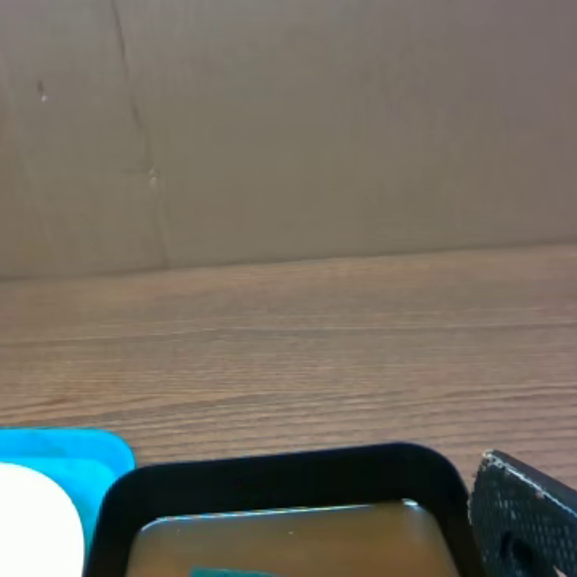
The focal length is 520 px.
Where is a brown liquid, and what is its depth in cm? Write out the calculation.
Pixel: (364, 539)
Endpoints: (135, 540), (443, 540)
Span in the image = 443 − 135 = 308 px
Physical span ≈ 16.8 cm
Distance from the camera = focal length × physical span ÷ span in the image = 520 × 16.8 ÷ 308 = 28.4 cm
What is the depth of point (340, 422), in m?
0.37
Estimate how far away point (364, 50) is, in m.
0.52
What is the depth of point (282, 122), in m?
0.56
